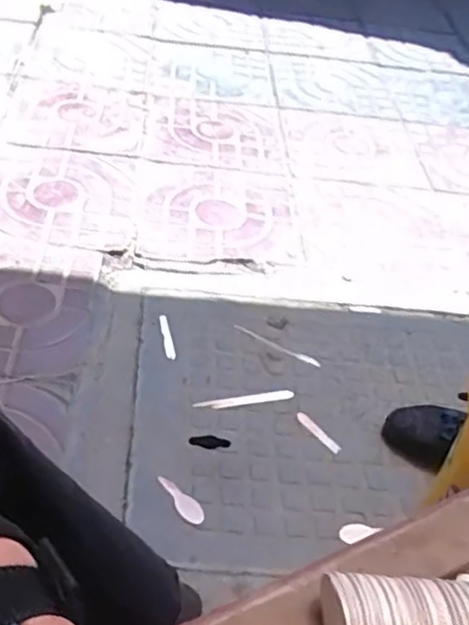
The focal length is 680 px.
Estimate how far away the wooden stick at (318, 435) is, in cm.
97.5
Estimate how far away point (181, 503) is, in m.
0.86
